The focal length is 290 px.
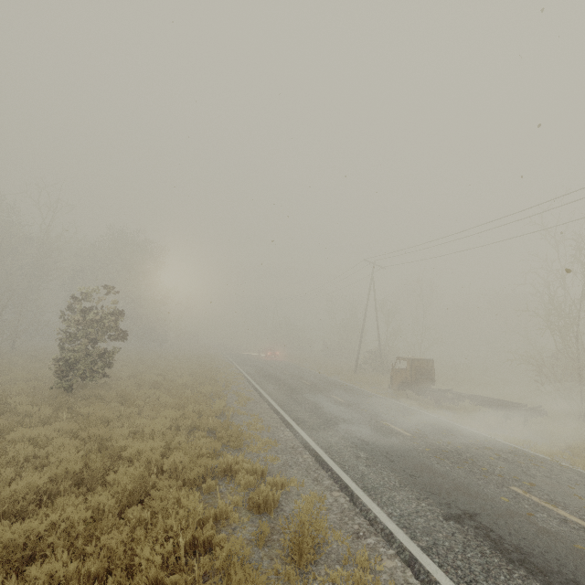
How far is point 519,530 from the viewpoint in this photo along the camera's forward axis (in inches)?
204

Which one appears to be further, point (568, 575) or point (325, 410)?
point (325, 410)

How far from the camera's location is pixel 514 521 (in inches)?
214

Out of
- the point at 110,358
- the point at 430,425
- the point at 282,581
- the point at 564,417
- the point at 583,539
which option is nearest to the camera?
the point at 282,581

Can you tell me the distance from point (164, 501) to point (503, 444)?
10923 millimetres

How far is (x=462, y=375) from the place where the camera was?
34.8 m

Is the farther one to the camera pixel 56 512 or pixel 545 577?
pixel 56 512

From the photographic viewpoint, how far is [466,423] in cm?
1295

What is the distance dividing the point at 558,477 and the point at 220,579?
28.6ft

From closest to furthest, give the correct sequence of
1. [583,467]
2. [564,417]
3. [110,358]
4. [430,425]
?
[583,467] < [430,425] < [110,358] < [564,417]

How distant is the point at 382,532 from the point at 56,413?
10.8 m

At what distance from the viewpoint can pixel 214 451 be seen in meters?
8.30

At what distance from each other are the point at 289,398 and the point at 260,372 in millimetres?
9523

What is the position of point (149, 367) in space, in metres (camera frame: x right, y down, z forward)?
(-10.61, 5.59, 21.69)

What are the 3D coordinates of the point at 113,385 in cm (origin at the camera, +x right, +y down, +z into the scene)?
(-915, 475, 1498)

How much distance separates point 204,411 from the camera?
11.2m

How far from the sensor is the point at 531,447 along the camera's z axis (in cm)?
1034

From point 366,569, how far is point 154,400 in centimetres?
1077

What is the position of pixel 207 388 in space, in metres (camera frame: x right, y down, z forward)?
(-4.21, 4.76, 14.58)

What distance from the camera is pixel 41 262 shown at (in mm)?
26250

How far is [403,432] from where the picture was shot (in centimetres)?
1034

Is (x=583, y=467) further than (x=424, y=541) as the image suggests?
Yes
